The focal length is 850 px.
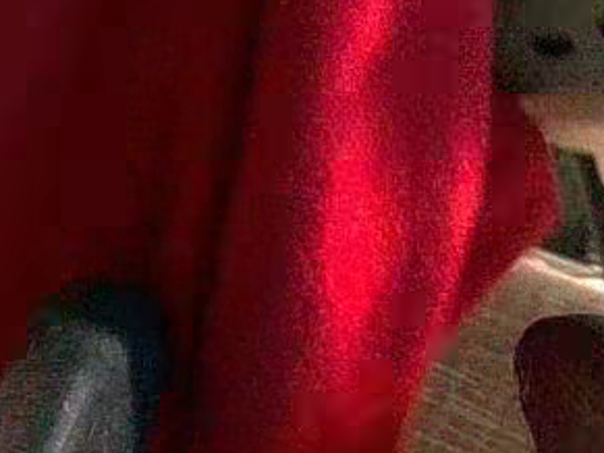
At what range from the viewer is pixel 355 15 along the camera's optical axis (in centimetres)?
9.4

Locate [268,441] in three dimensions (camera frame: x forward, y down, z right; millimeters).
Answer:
(90, 23, -4)

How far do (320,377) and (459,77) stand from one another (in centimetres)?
3.9

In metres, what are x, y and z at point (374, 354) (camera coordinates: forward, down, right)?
(0.094, 0.014, 0.008)

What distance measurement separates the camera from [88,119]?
102 millimetres

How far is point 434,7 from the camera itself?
0.325ft

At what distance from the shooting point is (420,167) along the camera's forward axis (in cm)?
9.9

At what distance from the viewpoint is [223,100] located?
3.73 inches

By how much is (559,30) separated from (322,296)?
0.06 meters

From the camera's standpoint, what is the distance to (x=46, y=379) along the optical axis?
0.07 metres

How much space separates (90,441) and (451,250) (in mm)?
49

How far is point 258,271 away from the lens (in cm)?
9.1

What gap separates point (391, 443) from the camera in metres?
0.10

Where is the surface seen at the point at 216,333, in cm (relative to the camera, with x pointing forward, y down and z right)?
(9.1, 1.2, -0.9)

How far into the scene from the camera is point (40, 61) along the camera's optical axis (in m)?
0.10

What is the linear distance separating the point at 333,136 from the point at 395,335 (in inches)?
0.95

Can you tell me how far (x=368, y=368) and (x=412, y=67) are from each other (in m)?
0.04
